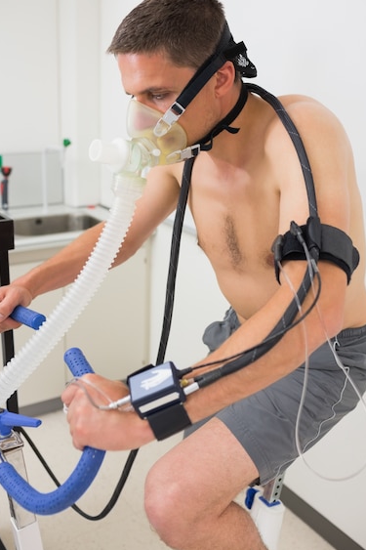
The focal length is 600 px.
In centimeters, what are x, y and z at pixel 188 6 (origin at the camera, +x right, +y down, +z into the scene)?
(1, -53, 117)

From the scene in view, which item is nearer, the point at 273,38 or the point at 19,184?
the point at 273,38

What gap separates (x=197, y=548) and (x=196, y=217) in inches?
31.1

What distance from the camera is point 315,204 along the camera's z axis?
1022mm

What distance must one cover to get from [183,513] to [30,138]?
2161 mm

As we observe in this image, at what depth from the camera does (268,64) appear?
1.96 metres

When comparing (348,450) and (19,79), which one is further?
(19,79)

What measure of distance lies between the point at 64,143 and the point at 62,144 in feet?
0.20

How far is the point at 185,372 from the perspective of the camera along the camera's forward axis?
0.95 metres

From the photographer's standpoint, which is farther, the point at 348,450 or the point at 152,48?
the point at 348,450

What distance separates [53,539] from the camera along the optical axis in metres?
2.03

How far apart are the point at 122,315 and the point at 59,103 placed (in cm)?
109

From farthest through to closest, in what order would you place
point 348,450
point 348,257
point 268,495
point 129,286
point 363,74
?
point 129,286 → point 348,450 → point 363,74 → point 268,495 → point 348,257

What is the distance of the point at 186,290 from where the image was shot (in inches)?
100

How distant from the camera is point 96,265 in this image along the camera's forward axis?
101 cm

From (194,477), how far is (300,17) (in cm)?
136

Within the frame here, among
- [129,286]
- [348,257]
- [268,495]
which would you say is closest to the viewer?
[348,257]

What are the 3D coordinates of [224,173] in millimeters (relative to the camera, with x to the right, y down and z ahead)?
(102, -247, 1452)

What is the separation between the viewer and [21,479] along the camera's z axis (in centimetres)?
96

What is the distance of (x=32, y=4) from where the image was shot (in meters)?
2.73

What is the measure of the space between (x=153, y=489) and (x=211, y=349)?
0.52 m

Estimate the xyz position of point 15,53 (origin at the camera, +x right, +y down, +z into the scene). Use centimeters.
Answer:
(-77, -102, 274)

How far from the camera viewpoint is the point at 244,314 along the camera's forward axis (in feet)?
5.22
